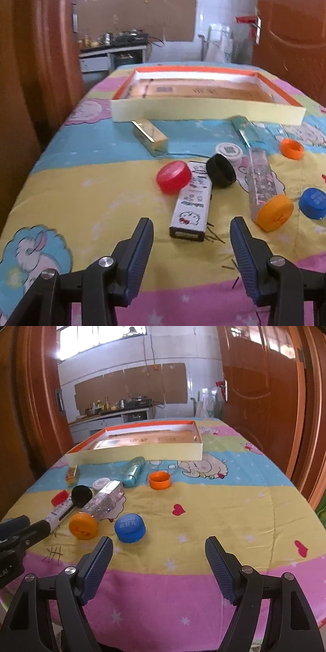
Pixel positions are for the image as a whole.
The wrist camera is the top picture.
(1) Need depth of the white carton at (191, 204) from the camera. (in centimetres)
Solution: 14.9 cm
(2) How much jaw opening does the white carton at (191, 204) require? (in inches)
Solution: 0.9 in
